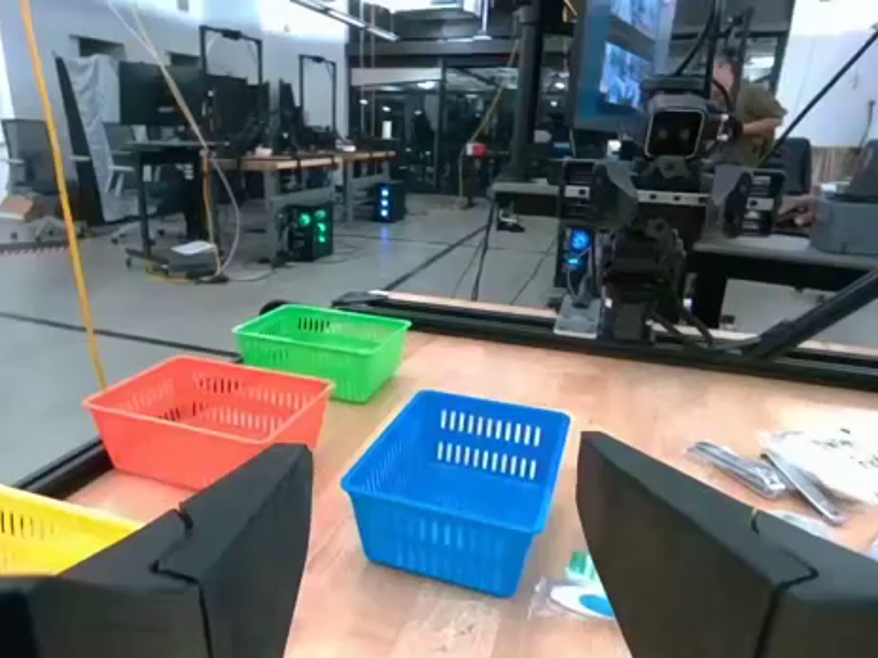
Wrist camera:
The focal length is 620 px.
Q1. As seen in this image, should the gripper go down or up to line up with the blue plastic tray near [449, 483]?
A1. down

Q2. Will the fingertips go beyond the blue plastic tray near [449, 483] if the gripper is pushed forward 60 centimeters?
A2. yes

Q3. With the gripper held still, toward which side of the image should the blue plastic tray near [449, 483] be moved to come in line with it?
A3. left

